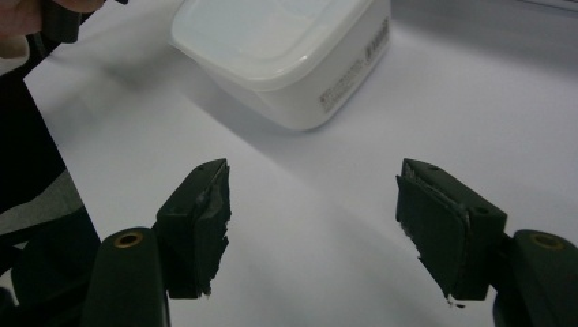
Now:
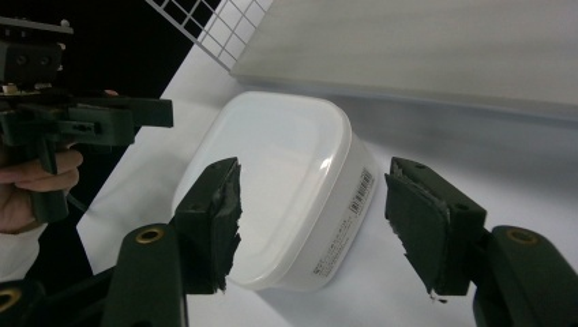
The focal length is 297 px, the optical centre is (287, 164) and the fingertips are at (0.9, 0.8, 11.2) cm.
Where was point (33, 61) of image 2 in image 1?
out of view
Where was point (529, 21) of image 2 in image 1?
out of view
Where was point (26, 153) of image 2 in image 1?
out of view
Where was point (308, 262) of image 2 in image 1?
[320, 83]
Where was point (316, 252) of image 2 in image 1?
[326, 80]
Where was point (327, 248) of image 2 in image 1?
[337, 80]
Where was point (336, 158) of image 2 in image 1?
out of view
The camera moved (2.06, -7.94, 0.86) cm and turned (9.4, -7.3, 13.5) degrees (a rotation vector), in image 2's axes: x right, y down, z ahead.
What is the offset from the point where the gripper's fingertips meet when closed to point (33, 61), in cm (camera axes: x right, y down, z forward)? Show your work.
Match in image 1: out of view, so can't triangulate
Depth by eye ≈ 22.8 cm
Right of the camera ≈ -19.7 cm
Down from the camera ≈ -7.9 cm
From the fingertips = (right, down, depth) − fingertips = (-19.7, -7.9, 22.8) − (0.9, 0.8, 11.2) = (-20.6, -8.7, 11.6) cm
Is that point where the fingertips would close? no
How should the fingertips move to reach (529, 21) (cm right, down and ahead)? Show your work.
Match in image 1: out of view, so can't triangulate
Depth by eye ≈ 17.2 cm
Right of the camera ≈ 14.2 cm
Down from the camera ≈ -8.4 cm
From the fingertips = (right, down, depth) − fingertips = (14.2, -8.4, 17.2) − (0.9, 0.8, 11.2) = (13.3, -9.2, 6.0) cm
Is that point where the fingertips would close? no
